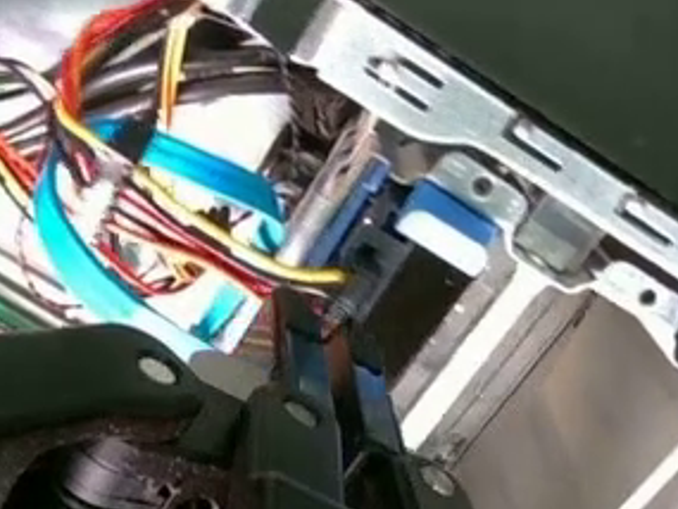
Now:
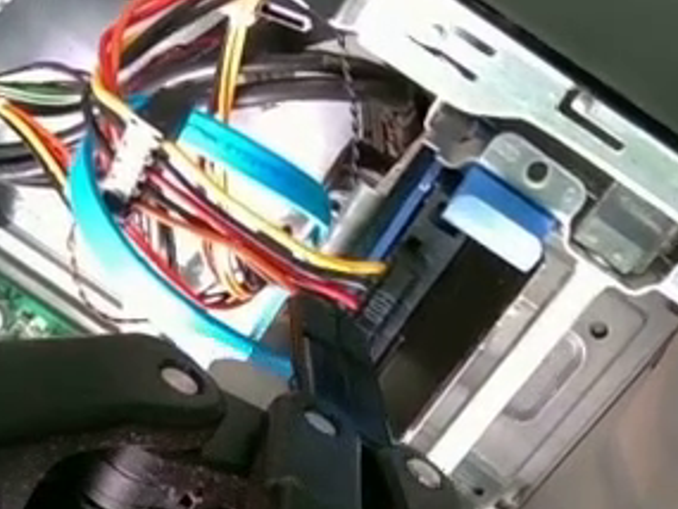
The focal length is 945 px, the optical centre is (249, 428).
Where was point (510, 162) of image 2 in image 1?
[457, 178]
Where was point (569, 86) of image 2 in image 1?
[511, 115]
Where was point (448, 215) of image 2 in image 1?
[401, 227]
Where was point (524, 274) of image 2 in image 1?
[470, 278]
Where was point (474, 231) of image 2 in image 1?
[425, 242]
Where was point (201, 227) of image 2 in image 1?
[169, 242]
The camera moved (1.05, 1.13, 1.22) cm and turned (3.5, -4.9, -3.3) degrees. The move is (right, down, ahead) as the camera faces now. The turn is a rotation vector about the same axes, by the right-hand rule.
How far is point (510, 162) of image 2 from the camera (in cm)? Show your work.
Match in image 1: (457, 178)
Lens distortion: small
Without the rotation = (457, 178) rotated by (-3.5, 4.9, 3.3) degrees = (553, 249)
Disparity in y = 249 − 162 = 87 px
Pixels from centre = 249 − 428 = -179 px
Depth = (focal length × move down − pixels from centre × move ahead) / disparity = (945 × 1.13 − (-179) × 1.22) / 87 = (1067.85 − (-218.38)) / 87 = 1286.23 / 87 = 14.8 cm
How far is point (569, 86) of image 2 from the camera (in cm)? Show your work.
Match in image 1: (511, 115)
Lens distortion: small
Without the rotation = (511, 115) rotated by (-3.5, 4.9, 3.3) degrees = (611, 188)
Disparity in y = 188 − 86 = 102 px
Pixels from centre = 188 − 428 = -240 px
Depth = (focal length × move down − pixels from centre × move ahead) / disparity = (945 × 1.13 − (-240) × 1.22) / 102 = (1067.85 − (-292.8)) / 102 = 1360.65 / 102 = 13.3 cm
